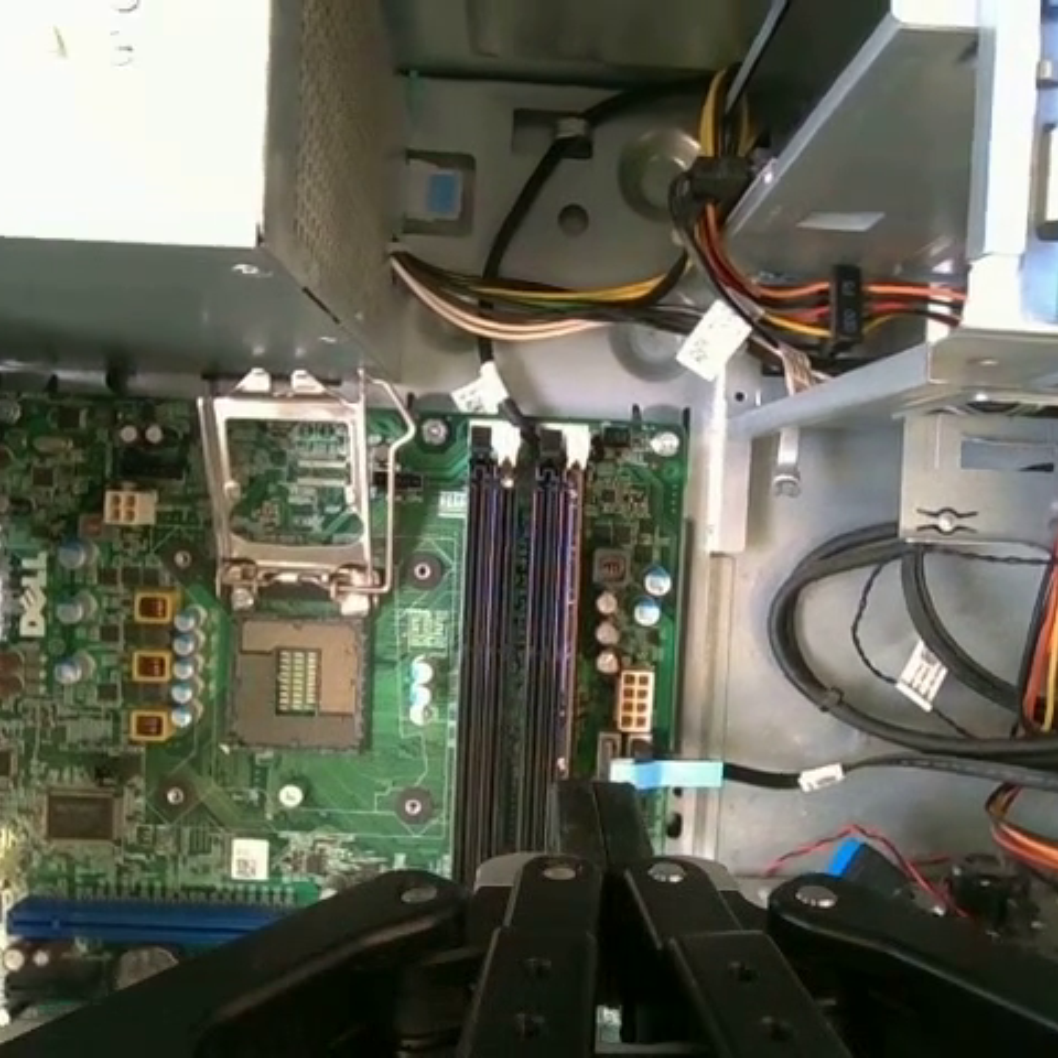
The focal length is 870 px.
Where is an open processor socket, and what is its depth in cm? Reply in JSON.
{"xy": [296, 686], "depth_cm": 27.2}
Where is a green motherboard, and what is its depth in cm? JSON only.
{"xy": [95, 664], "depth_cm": 27.0}
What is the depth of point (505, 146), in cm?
27.7
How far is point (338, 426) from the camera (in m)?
0.269
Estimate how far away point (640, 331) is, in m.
0.282
